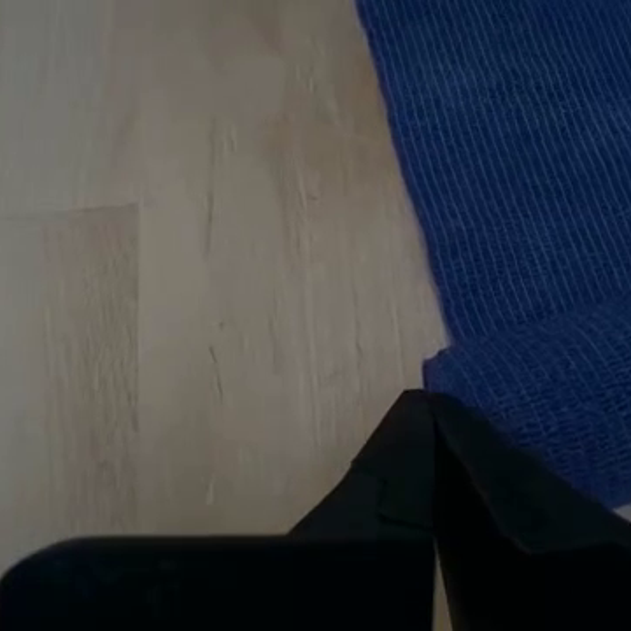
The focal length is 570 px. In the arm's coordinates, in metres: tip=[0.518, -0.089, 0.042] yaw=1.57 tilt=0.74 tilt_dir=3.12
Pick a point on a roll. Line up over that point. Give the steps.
Roll: pixel (491, 375)
Spot straight below the gripper: (422, 442)
Error right in the picture ≈ 0.013 m
Error up in the picture ≈ 0.010 m
Picture right, in the arm's axes = (cos(yaw), sin(yaw)) = (cos(1.57), sin(1.57)) = (0.001, 1.000)
Picture up, in the arm's axes = (-sin(yaw), cos(yaw)) = (-1.000, 0.001)
Move = error right × picture right + error up × picture up = 0.013 × (0.001, 1.000) + 0.010 × (-1.000, 0.001) = (-0.010, 0.013) m
Goal = tip + move = (0.518, -0.089) + (-0.010, 0.013) = (0.508, -0.076) m
Distance to move = √((-0.010)² + 0.013²) = 0.016 m
Lined up before the move (within 0.02 m)? 0.016 < 0.02, so yes
